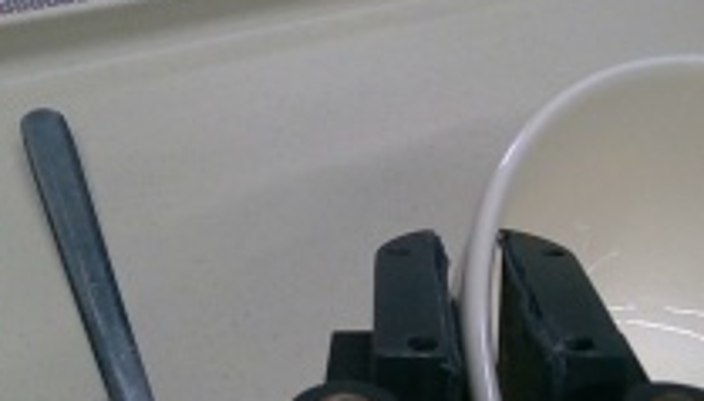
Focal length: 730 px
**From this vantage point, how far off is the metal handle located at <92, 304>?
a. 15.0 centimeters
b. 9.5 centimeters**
a

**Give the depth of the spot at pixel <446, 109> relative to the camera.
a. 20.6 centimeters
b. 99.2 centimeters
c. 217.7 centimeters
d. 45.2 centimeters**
a

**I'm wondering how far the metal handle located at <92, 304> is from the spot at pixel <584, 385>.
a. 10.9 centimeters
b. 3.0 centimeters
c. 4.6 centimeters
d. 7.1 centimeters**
a

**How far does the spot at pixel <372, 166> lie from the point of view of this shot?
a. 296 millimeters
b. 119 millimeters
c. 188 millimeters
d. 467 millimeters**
c

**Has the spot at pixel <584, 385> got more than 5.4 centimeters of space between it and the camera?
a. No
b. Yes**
b

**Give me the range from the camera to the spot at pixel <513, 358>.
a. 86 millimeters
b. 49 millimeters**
a

